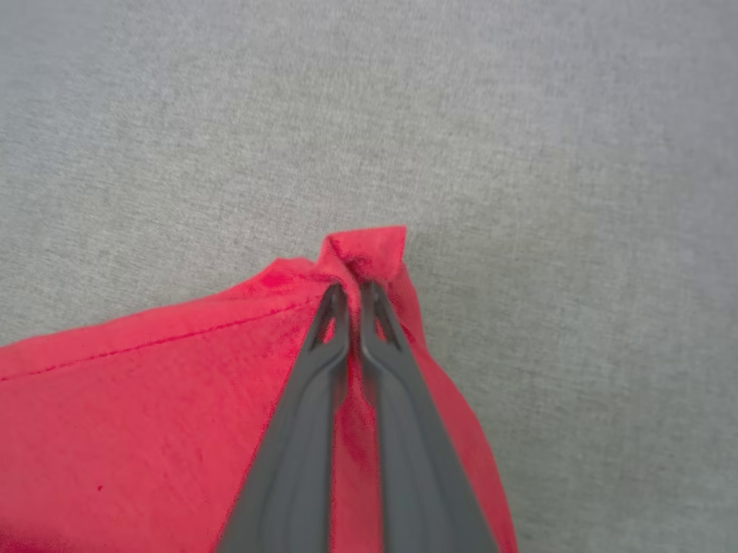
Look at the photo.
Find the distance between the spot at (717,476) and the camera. 0.144 meters.
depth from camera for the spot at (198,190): 0.166 meters.
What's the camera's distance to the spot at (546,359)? 0.151 meters.
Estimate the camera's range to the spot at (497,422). 0.147 meters.
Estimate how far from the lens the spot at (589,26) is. 0.188 meters.
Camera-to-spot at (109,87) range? 0.180 meters.
